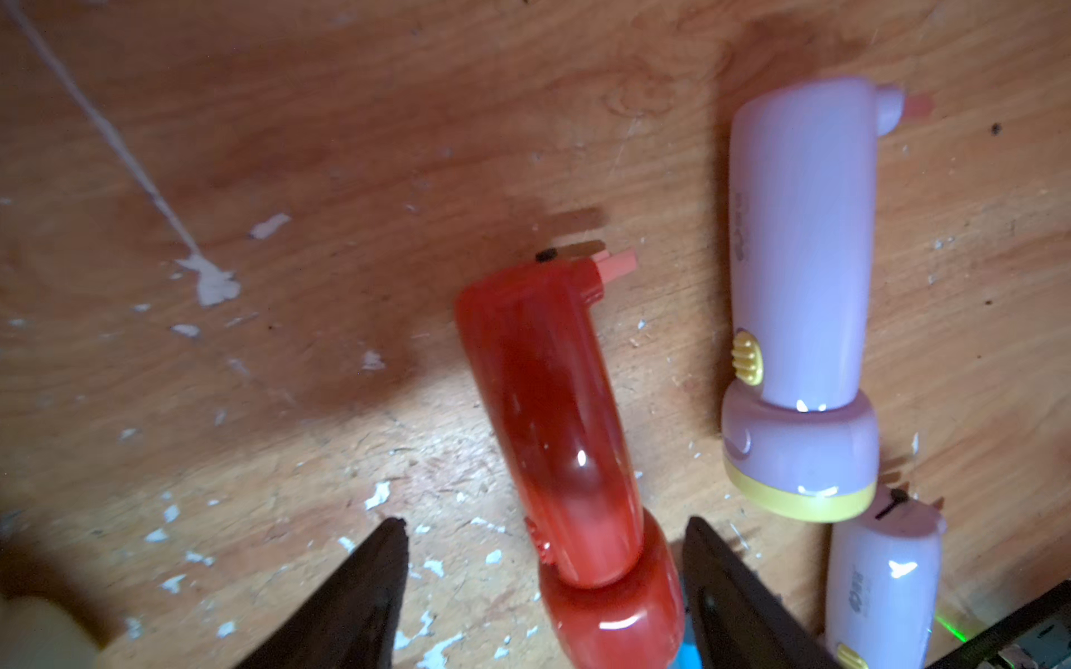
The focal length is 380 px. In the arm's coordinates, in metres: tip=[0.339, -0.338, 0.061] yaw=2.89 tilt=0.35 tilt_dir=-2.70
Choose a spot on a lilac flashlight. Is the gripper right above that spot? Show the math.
Lilac flashlight: pixel (803, 278)
Going straight down, the gripper lands at: (534, 513)
Error right in the picture ≈ 0.084 m
Error up in the picture ≈ 0.056 m
Picture right, in the arm's axes = (cos(yaw), sin(yaw)) = (cos(2.89), sin(2.89)) = (-0.969, 0.249)
Picture up, in the arm's axes = (-sin(yaw), cos(yaw)) = (-0.249, -0.969)
Move = error right × picture right + error up × picture up = 0.084 × (-0.969, 0.249) + 0.056 × (-0.249, -0.969) = (-0.095, -0.033) m
New position = tip + move = (0.339, -0.338) + (-0.095, -0.033) = (0.244, -0.371) m
Length of the move = √((-0.095)² + (-0.033)²) = 0.101 m
Lined up (within 0.02 m)? 0.101 ≥ 0.02, so no
